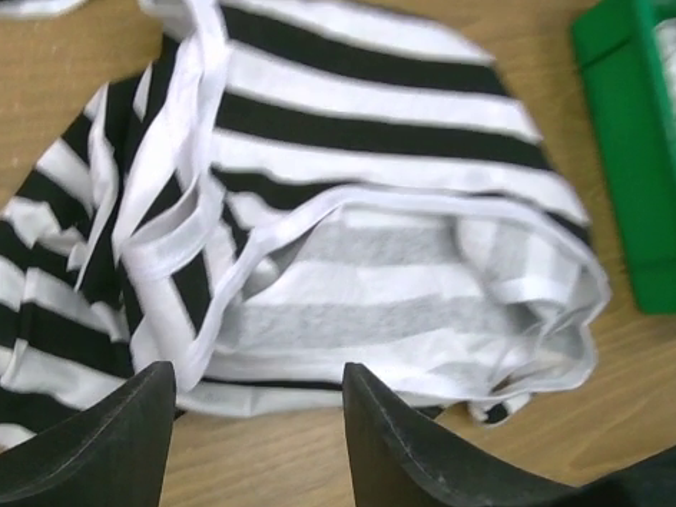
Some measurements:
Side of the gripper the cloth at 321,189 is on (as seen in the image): right
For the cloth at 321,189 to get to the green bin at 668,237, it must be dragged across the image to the right.
